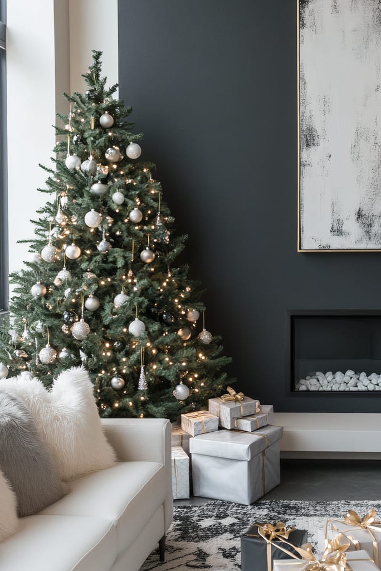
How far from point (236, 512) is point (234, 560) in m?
0.57

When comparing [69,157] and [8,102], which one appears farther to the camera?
[8,102]

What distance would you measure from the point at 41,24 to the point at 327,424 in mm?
3079

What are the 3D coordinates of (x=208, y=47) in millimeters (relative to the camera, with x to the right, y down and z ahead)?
(115, -1504, 4577)

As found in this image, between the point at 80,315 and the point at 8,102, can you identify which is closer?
the point at 80,315

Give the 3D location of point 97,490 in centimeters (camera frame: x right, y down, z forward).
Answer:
(-34, 74, 265)

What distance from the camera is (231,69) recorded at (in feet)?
15.0

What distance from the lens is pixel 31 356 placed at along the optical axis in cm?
398

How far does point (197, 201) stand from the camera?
467 cm

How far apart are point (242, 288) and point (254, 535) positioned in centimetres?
290

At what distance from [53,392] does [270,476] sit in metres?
1.47

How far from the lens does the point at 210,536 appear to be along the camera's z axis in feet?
10.8

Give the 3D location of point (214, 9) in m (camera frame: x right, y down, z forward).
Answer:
(0.15, -1.74, 4.56)

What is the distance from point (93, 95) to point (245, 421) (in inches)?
79.1

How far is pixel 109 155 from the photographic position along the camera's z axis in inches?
158

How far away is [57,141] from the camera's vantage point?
475 centimetres

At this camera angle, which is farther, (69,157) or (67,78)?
(67,78)

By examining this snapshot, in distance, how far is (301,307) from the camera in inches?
183

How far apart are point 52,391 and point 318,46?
9.01ft

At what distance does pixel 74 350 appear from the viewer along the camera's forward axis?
3.97 meters

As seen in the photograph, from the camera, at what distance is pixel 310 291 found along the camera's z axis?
4.63 meters
